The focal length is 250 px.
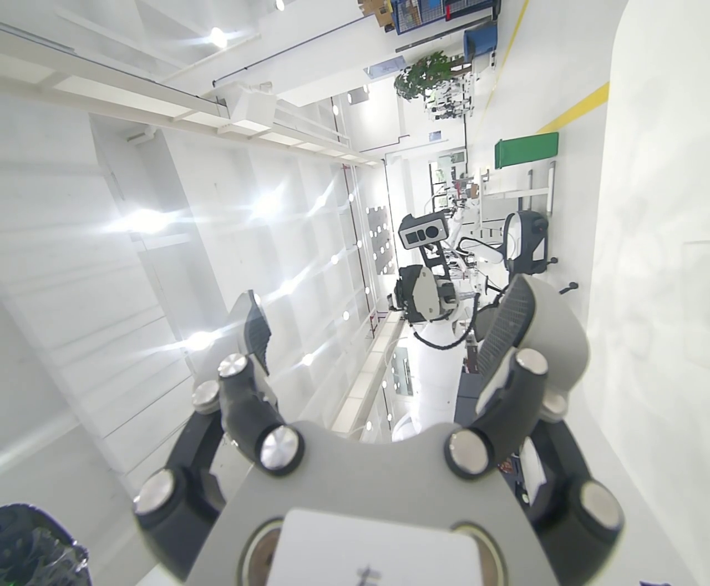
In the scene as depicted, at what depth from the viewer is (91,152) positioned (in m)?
2.614

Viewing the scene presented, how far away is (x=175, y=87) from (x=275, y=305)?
3.533 meters

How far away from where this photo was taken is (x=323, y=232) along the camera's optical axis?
6.600m

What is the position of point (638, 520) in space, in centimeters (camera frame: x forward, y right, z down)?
(138.0, 148.2, 139.3)

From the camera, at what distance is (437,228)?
0.349 metres

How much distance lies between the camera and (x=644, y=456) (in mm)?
318

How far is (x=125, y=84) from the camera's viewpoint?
245.2cm

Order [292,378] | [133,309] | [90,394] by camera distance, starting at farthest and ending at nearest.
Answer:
[292,378] > [133,309] > [90,394]

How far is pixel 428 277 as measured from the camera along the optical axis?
12.99 inches

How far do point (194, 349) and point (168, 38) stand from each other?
4456mm

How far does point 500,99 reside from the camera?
4.119 meters

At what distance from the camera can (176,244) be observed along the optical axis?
3583 mm

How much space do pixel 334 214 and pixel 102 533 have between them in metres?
6.531

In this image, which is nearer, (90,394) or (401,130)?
(90,394)

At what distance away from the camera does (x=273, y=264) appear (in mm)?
4993

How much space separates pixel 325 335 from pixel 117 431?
12.911 feet

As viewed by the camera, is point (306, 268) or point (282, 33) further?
point (306, 268)

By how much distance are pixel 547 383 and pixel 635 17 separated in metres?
0.483

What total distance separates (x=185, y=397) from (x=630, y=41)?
15.110ft

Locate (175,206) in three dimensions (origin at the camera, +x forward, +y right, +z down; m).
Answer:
(3.554, -2.886, -0.968)

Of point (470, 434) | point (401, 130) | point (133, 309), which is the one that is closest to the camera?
point (470, 434)

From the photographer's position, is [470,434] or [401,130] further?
[401,130]

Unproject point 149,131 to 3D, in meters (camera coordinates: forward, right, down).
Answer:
(3.329, -3.049, -1.919)
